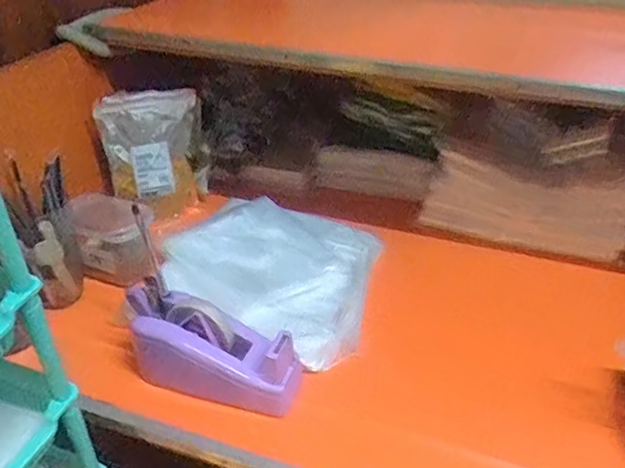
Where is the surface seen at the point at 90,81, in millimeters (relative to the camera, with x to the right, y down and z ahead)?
(-345, -237, 888)

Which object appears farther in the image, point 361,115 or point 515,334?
point 361,115

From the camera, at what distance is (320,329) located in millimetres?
766

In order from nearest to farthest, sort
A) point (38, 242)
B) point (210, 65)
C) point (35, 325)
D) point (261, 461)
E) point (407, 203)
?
1. point (35, 325)
2. point (261, 461)
3. point (38, 242)
4. point (210, 65)
5. point (407, 203)

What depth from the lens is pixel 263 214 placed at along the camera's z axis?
91.7 centimetres

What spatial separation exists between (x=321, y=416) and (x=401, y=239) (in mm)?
367

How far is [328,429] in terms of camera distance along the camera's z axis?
0.677 m

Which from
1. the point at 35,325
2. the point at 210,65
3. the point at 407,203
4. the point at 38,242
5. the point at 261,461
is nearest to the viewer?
the point at 35,325

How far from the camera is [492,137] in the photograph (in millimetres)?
917

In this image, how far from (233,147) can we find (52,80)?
30.8cm

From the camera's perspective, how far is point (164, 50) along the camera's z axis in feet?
2.769

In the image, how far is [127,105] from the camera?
876 mm

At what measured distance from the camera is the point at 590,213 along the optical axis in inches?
34.39

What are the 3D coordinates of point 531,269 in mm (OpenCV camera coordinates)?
(345, 55, 897)

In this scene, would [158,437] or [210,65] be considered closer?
[158,437]

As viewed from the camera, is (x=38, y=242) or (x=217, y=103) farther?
(x=217, y=103)

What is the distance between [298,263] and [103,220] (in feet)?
1.059

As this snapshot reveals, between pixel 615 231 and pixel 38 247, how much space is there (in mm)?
848

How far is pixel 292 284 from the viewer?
81.2 cm

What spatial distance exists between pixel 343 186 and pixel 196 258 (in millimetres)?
321

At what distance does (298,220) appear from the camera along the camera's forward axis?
36.28 inches

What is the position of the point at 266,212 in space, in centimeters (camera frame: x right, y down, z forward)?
(-7.4, -3.5, 92.7)

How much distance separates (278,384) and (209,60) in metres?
0.498
